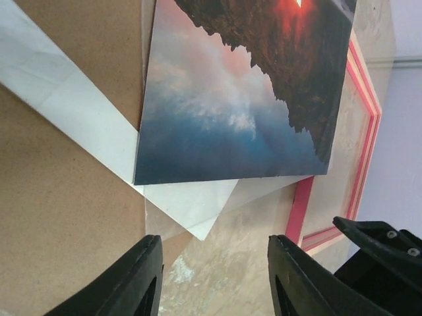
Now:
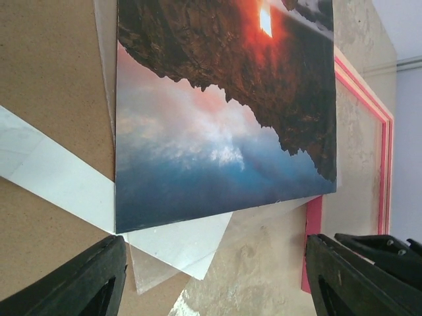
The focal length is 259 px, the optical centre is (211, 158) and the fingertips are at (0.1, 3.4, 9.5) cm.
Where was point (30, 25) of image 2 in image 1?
out of view
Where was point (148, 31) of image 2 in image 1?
out of view
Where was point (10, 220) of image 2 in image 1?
[34, 155]
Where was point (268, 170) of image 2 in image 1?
[274, 143]
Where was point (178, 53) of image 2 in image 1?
[215, 4]
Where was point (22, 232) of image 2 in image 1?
[44, 170]
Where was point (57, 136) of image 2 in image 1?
[88, 71]
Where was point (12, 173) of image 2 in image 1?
[41, 104]
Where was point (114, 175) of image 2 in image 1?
[139, 124]
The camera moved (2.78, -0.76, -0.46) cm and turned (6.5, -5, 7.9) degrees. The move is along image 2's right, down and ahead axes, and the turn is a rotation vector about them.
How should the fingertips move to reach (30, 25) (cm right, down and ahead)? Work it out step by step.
Same point in image 1: out of view, so can't triangulate
Depth ≈ 11.7 cm
Right of the camera ≈ -8.3 cm
Down from the camera ≈ -6.1 cm
From the fingertips = (right, down, depth) - fingertips = (-8.3, -6.1, 11.7) - (0.1, 3.4, 9.5) = (-8.4, -9.5, 2.2) cm
Would closing now pinch that exact spot? no
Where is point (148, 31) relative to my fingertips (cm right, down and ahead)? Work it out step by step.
Same point in image 1: out of view, so can't triangulate
Depth ≈ 15.9 cm
Right of the camera = (x - centre x) · depth / focal length = (148 - 211) · 15.9 / 259 = -3.9 cm
Down from the camera = (y - centre y) · depth / focal length = (31 - 158) · 15.9 / 259 = -7.8 cm
From the fingertips = (right, down, depth) - fingertips = (-3.9, -7.8, 15.9) - (0.1, 3.4, 9.5) = (-4.0, -11.2, 6.4) cm
Would closing now pinch that exact spot? no
